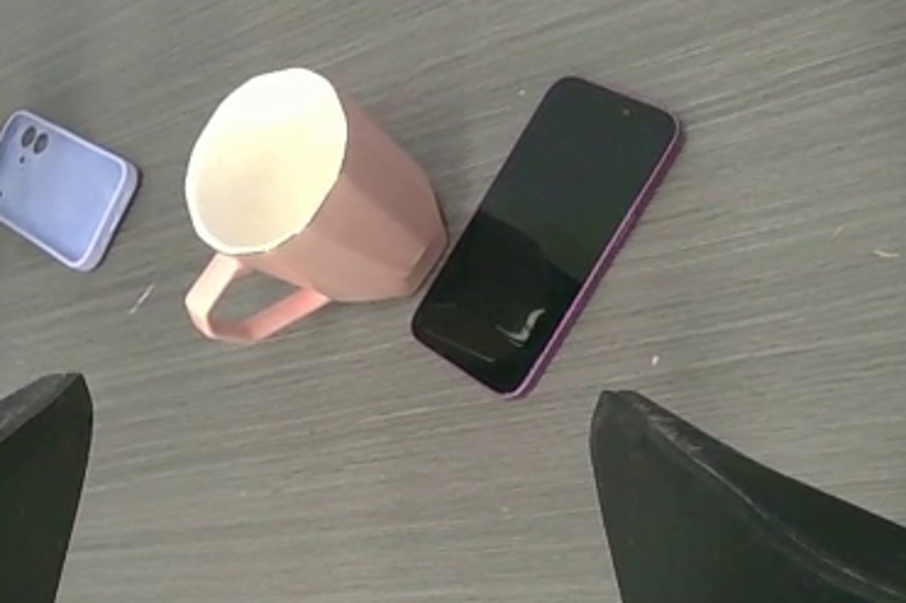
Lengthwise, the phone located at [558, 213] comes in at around 0.141 m.
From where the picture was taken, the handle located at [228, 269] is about 0.406 m away.
